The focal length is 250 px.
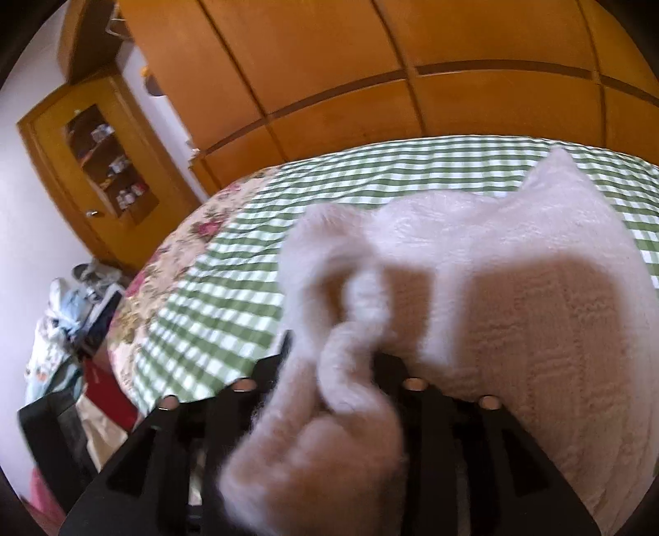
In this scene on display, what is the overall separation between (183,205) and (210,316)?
6.575 feet

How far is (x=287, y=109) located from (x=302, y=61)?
13.8cm

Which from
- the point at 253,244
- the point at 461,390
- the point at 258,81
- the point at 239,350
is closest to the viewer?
the point at 461,390

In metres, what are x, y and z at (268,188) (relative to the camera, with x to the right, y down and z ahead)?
(-0.128, -0.180, 0.491)

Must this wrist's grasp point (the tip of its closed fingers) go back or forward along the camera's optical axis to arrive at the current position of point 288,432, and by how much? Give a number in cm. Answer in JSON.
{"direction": "back", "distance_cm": 7.0}

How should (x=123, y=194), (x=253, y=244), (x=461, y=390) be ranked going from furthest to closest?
1. (x=123, y=194)
2. (x=253, y=244)
3. (x=461, y=390)

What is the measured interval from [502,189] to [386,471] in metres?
0.296

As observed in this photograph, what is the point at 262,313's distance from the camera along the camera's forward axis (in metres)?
0.235

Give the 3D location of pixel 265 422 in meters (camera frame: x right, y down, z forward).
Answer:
(-0.018, 0.041, 0.061)

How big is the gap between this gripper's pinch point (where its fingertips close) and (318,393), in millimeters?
56

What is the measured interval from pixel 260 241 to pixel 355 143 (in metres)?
0.329

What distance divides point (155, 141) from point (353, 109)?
6.501ft

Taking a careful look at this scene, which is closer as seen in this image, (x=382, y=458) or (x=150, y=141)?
(x=382, y=458)

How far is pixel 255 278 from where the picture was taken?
28.3 cm

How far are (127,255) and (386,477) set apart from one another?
210.2 cm

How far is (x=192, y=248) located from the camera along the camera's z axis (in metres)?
0.412

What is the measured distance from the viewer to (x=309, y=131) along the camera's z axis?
0.535 metres

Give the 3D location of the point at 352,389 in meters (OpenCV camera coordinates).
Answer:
(0.007, 0.034, 0.071)

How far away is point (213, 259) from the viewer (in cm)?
38.4

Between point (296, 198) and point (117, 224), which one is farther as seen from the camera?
point (117, 224)

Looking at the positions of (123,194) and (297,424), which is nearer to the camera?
(297,424)

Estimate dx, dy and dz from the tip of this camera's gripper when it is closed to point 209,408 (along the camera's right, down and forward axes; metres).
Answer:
(-0.037, 0.003, -0.067)

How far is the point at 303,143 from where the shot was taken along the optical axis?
570 mm

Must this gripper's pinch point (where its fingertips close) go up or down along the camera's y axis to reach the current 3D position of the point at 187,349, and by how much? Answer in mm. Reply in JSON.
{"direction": "down", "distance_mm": 47}

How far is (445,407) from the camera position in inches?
2.55

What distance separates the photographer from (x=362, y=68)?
1.204 ft

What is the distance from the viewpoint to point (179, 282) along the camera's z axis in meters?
0.366
